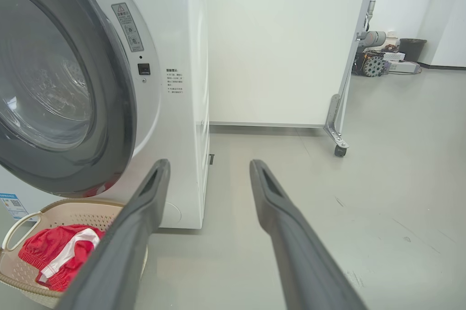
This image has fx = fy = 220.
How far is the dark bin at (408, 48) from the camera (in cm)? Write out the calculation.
Real size ≈ 26.0 cm
Edge pixels: (399, 48), (421, 50)
Apparent size = √((421 - 399)² + (50 - 48)²) = 22 px
Depth = focal length × real size / apparent size = 220 × 26.0 / 22 = 260.0 cm
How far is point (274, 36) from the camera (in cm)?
89.3
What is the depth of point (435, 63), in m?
2.343
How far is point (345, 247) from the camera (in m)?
0.601
